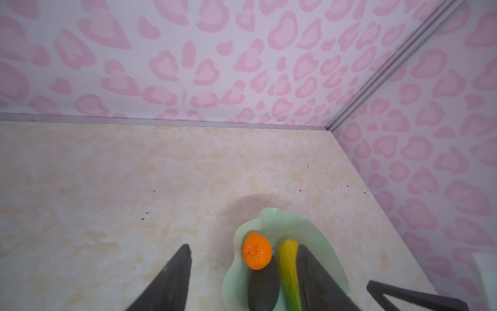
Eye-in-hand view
Question: What is the forward (approach-axis) distance from the jaw tips to the yellow-green oblong fruit? Answer in a sentence.
Answer: Along the tool axis, the yellow-green oblong fruit sits beyond the tool tip by 15.0 cm.

Question: What is the forward (approach-axis) distance from the jaw tips to the small orange? Answer in a sentence.
Answer: Along the tool axis, the small orange sits beyond the tool tip by 12.3 cm.

Question: What is the forward (approach-axis) distance from the jaw tips to the dark avocado? Answer in a sentence.
Answer: Along the tool axis, the dark avocado sits beyond the tool tip by 10.5 cm.

Question: What is the forward (approach-axis) distance from the jaw tips to the pale green fruit bowl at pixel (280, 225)? Answer in a sentence.
Answer: Along the tool axis, the pale green fruit bowl sits beyond the tool tip by 19.0 cm.

Question: Find the gripper displacement, left-right and up-down in the camera view, that aligns it with the dark avocado. Answer in a sentence.
Answer: Relative to where the gripper currently aims, the dark avocado lies 3.7 cm right and 20.3 cm down.

Question: teleop check: sideways distance from claw to the small orange? Answer in a sentence.
Answer: Centering the tool tip on the small orange calls for a sideways translation of 2.6 cm right.

